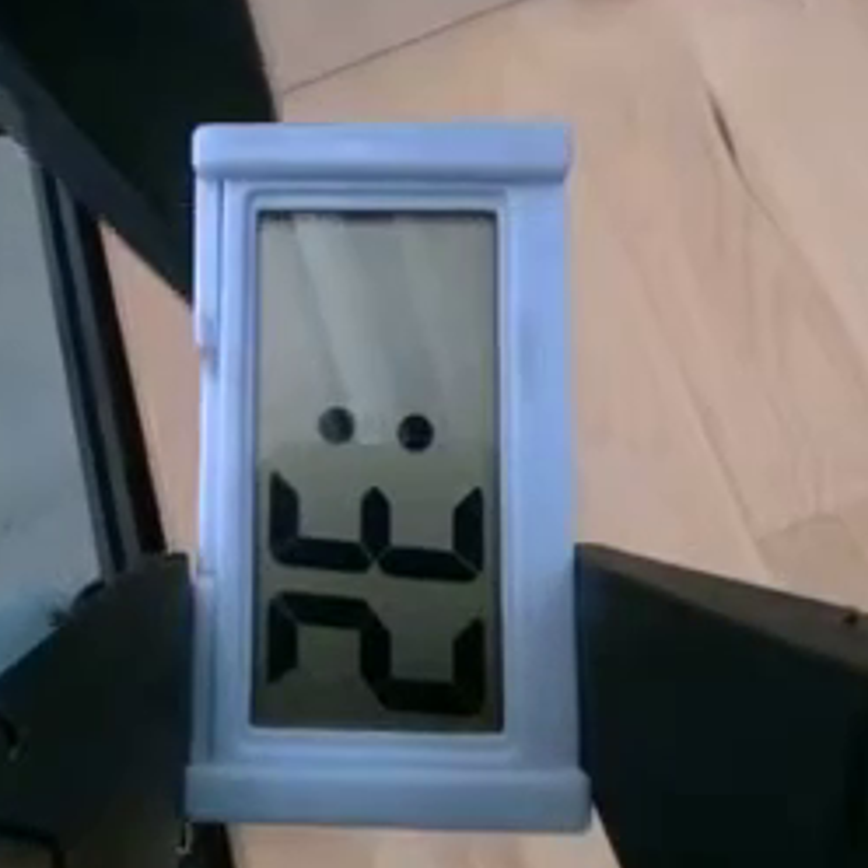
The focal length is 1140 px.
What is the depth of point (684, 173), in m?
0.364
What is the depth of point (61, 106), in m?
0.131
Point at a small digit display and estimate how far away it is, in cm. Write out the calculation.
Pixel: (379, 281)
Edge pixels: (378, 215), (378, 729)
Size in the image = 729 - 215 = 514 px
Actual size ≈ 4.6 cm
Distance from the camera = focal length * actual size / size in the image = 1140 * 4.6 / 514 = 10.2 cm
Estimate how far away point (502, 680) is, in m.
0.097
